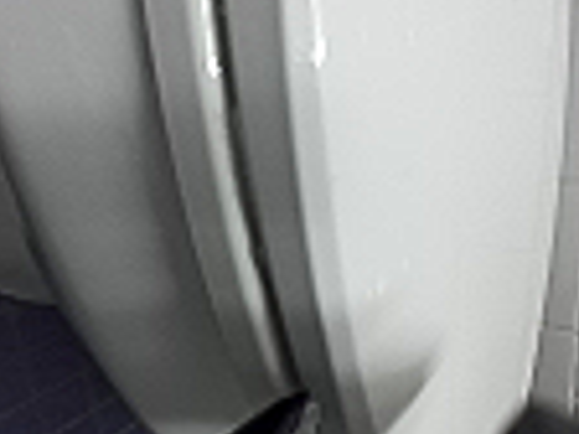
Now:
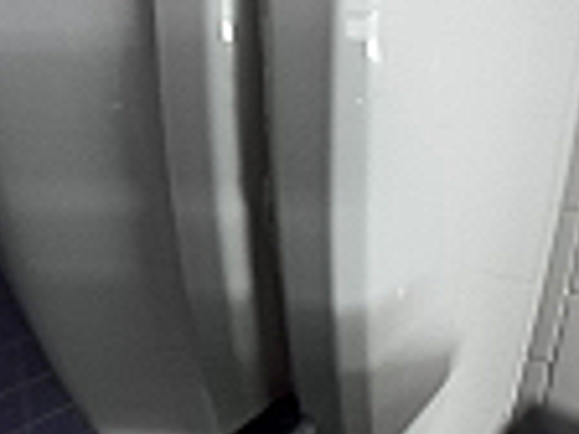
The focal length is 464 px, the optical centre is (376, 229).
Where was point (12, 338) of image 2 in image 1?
[78, 370]
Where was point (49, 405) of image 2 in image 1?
[119, 425]
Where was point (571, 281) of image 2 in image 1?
out of view
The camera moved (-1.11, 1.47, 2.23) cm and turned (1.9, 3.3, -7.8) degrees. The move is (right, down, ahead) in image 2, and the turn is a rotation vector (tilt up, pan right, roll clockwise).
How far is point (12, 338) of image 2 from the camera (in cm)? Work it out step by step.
Same point in image 1: (78, 370)
Lens distortion: small
Without the rotation = (78, 370) rotated by (-1.9, -3.3, 7.8) degrees = (17, 347)
Parallax in y = 347 - 338 = 9 px, too small to triangulate
Depth ≈ 47.4 cm
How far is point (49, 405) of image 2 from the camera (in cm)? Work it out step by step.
Same point in image 1: (119, 425)
Lens distortion: small
Without the rotation = (119, 425) rotated by (-1.9, -3.3, 7.8) degrees = (52, 410)
Parallax in y = 410 - 405 = 5 px, too small to triangulate
Depth ≈ 51.9 cm
